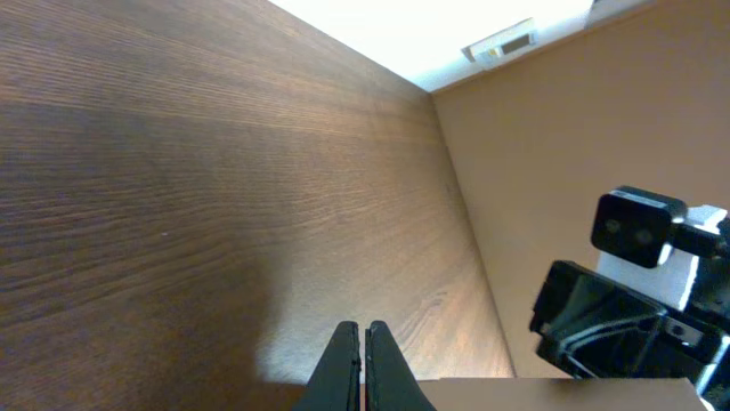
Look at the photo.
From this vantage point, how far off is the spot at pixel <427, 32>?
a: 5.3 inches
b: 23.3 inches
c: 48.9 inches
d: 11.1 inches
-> b
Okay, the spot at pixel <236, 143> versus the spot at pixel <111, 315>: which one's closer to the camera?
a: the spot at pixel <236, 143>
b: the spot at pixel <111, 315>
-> b
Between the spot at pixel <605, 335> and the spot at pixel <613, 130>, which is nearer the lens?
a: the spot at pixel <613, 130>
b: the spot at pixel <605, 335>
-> b
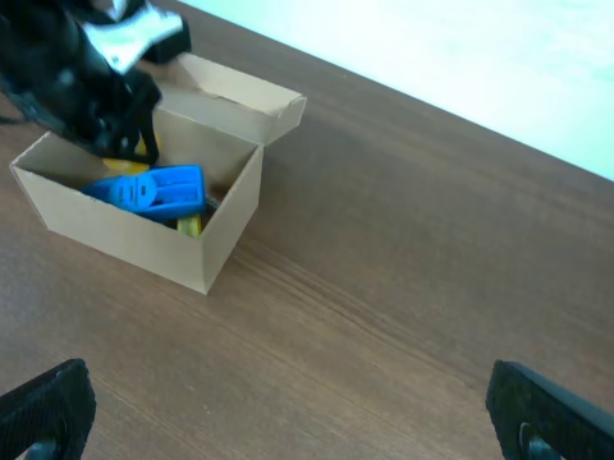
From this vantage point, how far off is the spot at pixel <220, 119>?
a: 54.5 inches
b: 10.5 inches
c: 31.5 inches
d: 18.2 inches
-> d
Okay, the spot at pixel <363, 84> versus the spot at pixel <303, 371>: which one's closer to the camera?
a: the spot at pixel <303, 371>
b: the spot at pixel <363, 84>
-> a
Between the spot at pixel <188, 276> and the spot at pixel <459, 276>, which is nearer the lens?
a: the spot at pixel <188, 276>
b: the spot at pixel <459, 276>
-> a
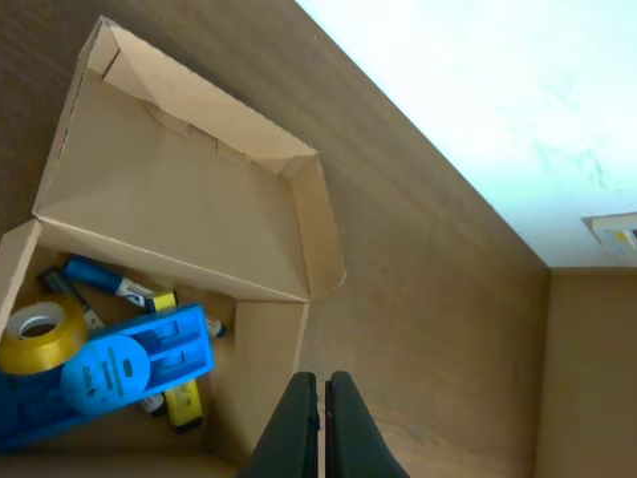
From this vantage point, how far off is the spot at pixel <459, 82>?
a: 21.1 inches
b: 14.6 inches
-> a
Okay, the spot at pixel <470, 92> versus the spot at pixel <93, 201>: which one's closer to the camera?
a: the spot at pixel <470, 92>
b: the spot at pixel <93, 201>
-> b
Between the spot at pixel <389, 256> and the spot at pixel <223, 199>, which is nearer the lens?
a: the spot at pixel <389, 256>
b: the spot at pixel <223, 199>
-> b
